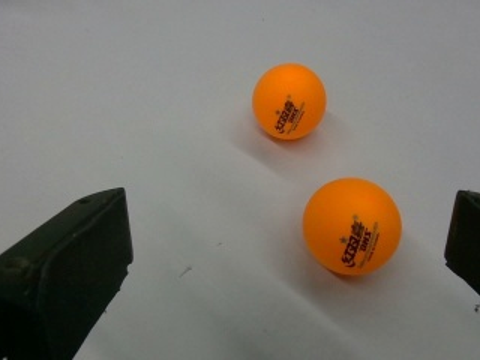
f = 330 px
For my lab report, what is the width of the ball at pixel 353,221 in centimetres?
about 3.7cm
